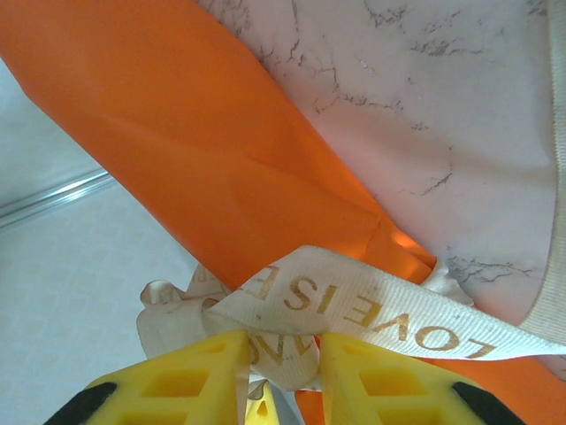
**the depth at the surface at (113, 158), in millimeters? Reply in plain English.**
The surface at (113, 158) is at a depth of 124 millimeters.

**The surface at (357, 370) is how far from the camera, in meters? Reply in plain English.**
The z-distance from the camera to the surface at (357, 370) is 0.069 meters.

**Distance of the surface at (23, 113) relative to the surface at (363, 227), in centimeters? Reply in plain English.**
The estimated distance from the surface at (23, 113) to the surface at (363, 227) is 56.8 centimeters.

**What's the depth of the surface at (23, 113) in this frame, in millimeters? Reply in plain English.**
Looking through the camera, the surface at (23, 113) is about 494 millimeters away.

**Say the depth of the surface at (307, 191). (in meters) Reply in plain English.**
The surface at (307, 191) appears at a camera distance of 0.119 meters.

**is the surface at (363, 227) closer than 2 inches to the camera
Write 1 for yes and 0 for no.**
0

